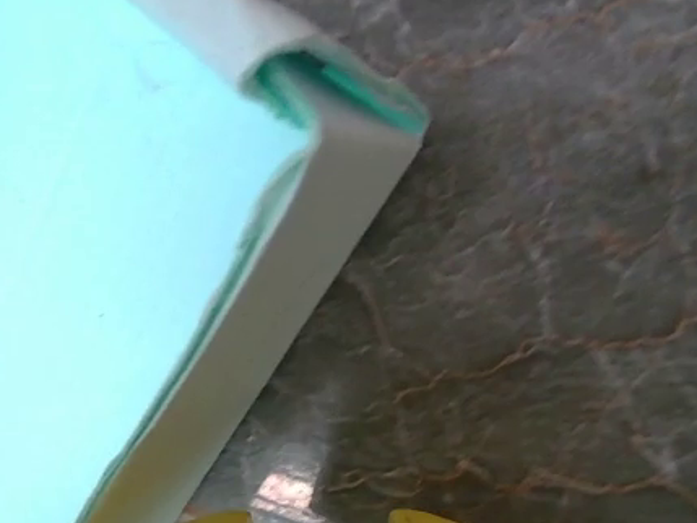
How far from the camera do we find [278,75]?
0.07 meters

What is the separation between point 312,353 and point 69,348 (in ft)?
0.16

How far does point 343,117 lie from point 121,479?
0.05 m

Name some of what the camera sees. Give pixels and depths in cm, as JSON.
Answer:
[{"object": "box", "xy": [36, 275], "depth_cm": 11.5}]

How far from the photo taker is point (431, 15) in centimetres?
8.8

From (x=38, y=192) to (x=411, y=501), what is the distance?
0.276 ft

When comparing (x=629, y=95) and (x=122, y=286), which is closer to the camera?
(x=629, y=95)

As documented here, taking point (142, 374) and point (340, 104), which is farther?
point (142, 374)

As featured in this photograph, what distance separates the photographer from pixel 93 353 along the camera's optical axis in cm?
11.2

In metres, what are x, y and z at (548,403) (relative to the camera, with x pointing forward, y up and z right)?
(0.087, -0.019, 0.027)

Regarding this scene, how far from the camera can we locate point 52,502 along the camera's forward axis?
119 mm

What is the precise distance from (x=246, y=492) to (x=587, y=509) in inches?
2.15

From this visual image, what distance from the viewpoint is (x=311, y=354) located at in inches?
3.91

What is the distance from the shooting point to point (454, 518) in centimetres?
9.3

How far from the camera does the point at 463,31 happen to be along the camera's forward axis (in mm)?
87

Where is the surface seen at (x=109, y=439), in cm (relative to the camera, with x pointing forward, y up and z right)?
(11.2, -3.2, -4.4)

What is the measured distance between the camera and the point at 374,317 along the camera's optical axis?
0.10 metres
